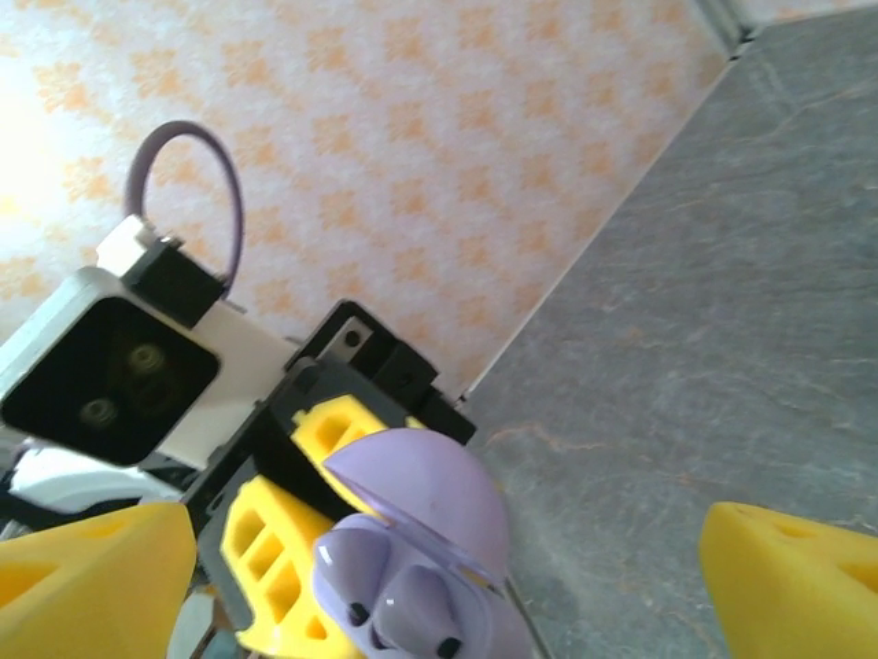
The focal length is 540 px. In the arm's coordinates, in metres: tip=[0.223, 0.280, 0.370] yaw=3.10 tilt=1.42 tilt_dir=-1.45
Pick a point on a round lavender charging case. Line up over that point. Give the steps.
Round lavender charging case: at (443, 522)
Where the gripper would land: (446, 526)
Offset right in the picture ≈ 0.004 m
Offset up in the picture ≈ -0.004 m
Picture right, in the arm's axes = (cos(yaw), sin(yaw)) = (cos(3.10), sin(3.10)) = (-0.999, 0.042)
Picture up, in the arm's axes = (-sin(yaw), cos(yaw)) = (-0.042, -0.999)
Move = offset right × picture right + offset up × picture up = 0.004 × (-0.999, 0.042) + (-0.004) × (-0.042, -0.999) = (-0.004, 0.004) m
Goal = tip + move = (0.223, 0.280) + (-0.004, 0.004) = (0.219, 0.284) m
Length of the move = √((-0.004)² + 0.004²) = 0.006 m
Already lined up (within 0.02 m)? 0.006 < 0.02, so yes
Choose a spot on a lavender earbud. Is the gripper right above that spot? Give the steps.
Lavender earbud: at (413, 617)
Where the gripper would land: (446, 526)
Offset right in the picture ≈ -0.008 m
Offset up in the picture ≈ -0.013 m
Picture right, in the arm's axes = (cos(yaw), sin(yaw)) = (cos(3.10), sin(3.10)) = (-0.999, 0.042)
Picture up, in the arm's axes = (-sin(yaw), cos(yaw)) = (-0.042, -0.999)
Move = offset right × picture right + offset up × picture up = -0.008 × (-0.999, 0.042) + (-0.013) × (-0.042, -0.999) = (0.009, 0.013) m
Goal = tip + move = (0.223, 0.280) + (0.009, 0.013) = (0.232, 0.293) m
Length of the move = √(0.009² + 0.013²) = 0.016 m
Lined up (within 0.02 m)? 0.016 < 0.02, so yes
